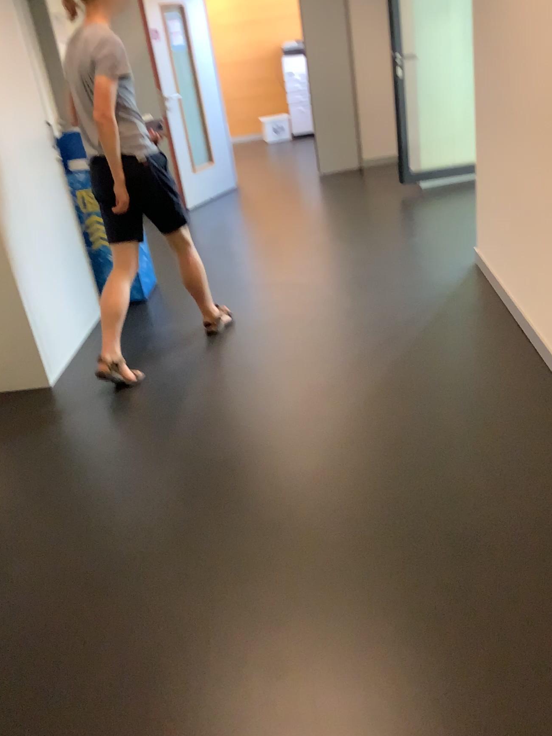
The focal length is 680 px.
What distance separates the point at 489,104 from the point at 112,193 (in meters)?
1.87

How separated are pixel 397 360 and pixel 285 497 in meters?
1.04

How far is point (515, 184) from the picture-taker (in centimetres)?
297

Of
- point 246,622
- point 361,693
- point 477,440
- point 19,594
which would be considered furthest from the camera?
point 477,440

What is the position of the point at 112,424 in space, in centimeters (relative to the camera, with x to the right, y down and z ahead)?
(-72, 25, 300)

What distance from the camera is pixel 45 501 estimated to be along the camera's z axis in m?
2.55

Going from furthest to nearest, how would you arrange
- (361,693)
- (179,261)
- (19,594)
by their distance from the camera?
(179,261) > (19,594) > (361,693)

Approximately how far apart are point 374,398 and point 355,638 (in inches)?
48.0

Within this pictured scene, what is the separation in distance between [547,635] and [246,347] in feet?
6.92

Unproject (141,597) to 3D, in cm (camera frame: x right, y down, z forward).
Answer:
(-40, 68, 203)

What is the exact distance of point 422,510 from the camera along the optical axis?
7.15 feet

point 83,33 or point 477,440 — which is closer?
point 477,440

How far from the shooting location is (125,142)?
3.03m

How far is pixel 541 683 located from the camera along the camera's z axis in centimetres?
159

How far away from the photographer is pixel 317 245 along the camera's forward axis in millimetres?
4834

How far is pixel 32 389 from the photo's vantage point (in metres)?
3.40

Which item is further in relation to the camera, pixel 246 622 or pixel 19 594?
pixel 19 594

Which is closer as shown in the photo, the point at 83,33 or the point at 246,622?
the point at 246,622

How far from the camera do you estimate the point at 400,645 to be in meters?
1.74

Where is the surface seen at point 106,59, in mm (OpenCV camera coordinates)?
(-742, -1347, 2960)

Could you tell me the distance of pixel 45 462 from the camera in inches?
110

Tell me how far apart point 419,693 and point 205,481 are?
113cm

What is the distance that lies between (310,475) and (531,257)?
1.33m
